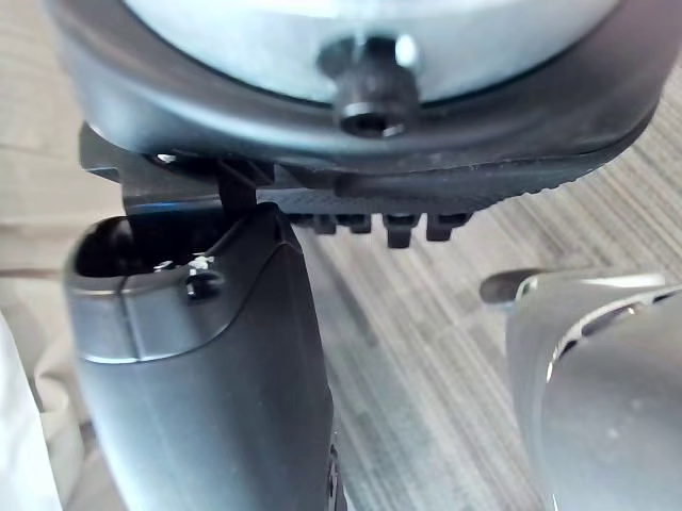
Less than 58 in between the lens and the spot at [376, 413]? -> Yes.
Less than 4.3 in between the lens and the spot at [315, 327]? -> Yes.
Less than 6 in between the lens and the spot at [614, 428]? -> Yes.
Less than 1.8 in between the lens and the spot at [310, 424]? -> No.
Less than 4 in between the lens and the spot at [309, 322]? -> Yes.
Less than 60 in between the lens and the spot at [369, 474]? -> Yes.
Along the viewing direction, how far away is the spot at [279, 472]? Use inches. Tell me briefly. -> Along the camera's viewing axis, the spot at [279, 472] is 2.5 in out.
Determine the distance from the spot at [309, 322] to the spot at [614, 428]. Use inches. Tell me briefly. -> The real-world distance between the spot at [309, 322] and the spot at [614, 428] is approximately 3.1 in.
